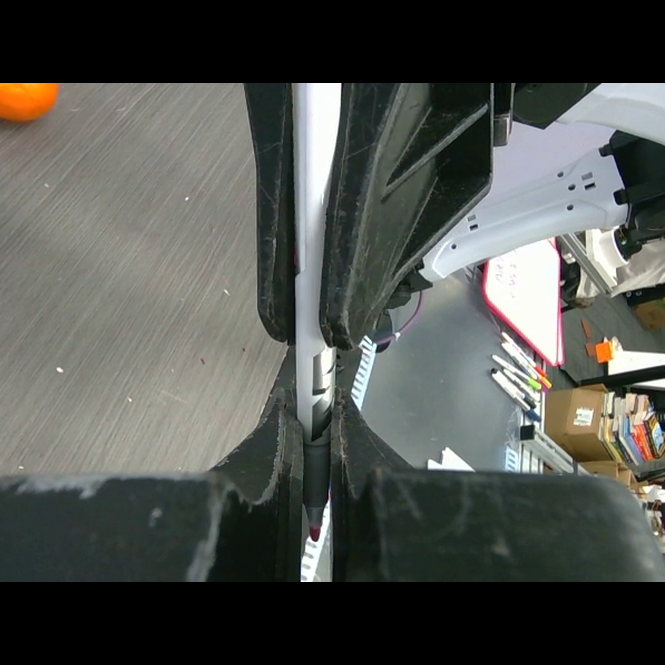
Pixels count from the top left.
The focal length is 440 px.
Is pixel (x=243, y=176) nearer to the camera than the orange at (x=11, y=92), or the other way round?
The orange at (x=11, y=92).

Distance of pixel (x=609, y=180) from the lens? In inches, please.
15.2 inches.

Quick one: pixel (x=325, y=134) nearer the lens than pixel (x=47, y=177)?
Yes.

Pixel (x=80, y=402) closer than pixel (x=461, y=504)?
No.

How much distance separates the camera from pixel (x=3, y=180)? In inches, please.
14.7 inches.

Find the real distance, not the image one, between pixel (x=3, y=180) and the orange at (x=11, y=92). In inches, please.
2.8 inches.

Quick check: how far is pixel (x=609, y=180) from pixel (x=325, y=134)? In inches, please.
15.4 inches.

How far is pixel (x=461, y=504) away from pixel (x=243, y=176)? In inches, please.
22.7 inches.

